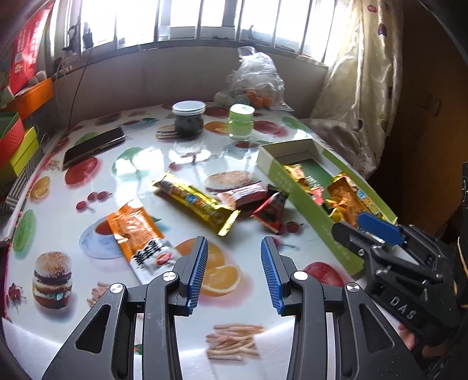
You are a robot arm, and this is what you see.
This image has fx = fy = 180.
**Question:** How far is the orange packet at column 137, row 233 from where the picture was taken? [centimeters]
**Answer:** Roughly 18.7 centimeters from the viewpoint.

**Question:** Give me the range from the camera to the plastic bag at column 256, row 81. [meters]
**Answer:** 0.444 meters or so.

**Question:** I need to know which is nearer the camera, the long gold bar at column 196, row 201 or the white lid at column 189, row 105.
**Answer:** It's the long gold bar.

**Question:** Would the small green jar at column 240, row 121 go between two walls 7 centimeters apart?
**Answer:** Yes

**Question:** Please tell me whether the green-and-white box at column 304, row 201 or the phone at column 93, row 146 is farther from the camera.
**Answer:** The farther one is the phone.

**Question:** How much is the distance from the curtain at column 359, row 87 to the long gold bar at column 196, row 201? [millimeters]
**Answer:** Just about 725 millimeters.

